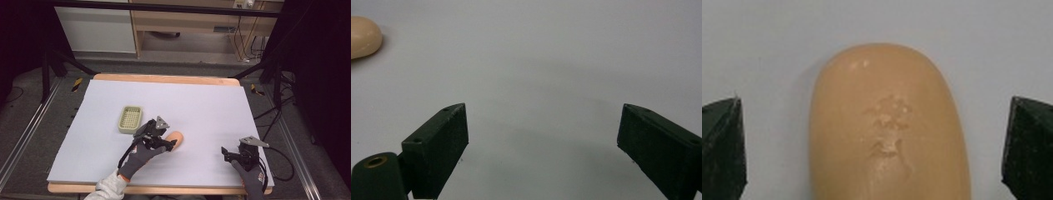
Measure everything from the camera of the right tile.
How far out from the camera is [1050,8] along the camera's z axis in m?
0.205

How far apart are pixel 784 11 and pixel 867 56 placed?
0.194 ft

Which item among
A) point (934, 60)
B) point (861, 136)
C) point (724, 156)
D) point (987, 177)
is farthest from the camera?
point (934, 60)

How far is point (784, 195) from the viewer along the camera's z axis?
14.4 centimetres

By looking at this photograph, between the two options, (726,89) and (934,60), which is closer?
(726,89)

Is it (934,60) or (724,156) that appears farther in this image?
(934,60)

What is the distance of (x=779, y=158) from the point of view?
150mm

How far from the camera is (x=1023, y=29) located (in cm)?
19.6

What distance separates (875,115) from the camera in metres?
0.139

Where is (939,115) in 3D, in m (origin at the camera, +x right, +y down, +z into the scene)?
(0.022, 0.005, 0.144)

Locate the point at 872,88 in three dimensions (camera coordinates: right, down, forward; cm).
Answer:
(-0.2, -0.4, 14.4)

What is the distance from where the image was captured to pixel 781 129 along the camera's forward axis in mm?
156

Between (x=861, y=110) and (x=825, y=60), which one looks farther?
(x=825, y=60)

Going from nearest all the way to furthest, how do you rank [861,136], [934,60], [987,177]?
[861,136]
[987,177]
[934,60]

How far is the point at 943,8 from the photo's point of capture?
198 mm

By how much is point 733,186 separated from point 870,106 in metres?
0.063

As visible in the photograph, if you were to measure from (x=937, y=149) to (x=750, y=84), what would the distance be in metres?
0.084

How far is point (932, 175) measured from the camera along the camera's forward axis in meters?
0.132

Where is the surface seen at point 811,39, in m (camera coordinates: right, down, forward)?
(-0.031, -0.028, 0.179)

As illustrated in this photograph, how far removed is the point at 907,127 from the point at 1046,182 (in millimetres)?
56

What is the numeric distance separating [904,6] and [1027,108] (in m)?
0.113

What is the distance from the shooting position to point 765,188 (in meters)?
0.144

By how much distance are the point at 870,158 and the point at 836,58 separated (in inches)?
1.80
